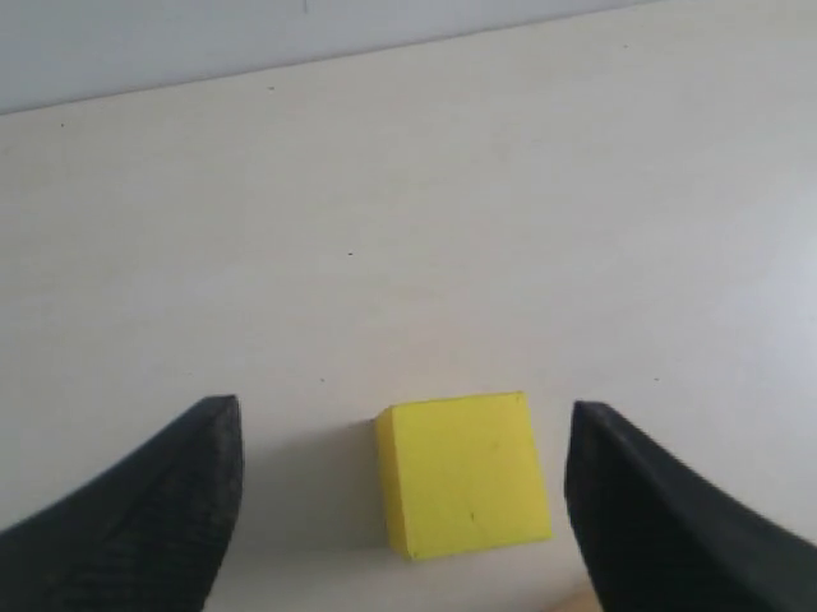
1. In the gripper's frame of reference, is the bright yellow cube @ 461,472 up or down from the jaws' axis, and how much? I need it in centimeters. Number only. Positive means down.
9.5
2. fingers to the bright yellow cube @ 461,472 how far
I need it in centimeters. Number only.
15.0
